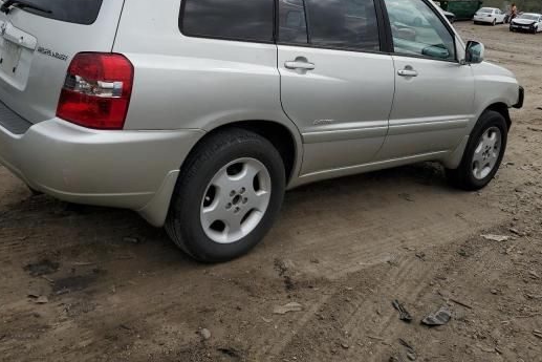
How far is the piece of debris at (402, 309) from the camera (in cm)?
292.8
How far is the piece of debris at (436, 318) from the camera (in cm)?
288.9
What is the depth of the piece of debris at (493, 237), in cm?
399.2
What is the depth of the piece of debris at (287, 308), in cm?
286.5
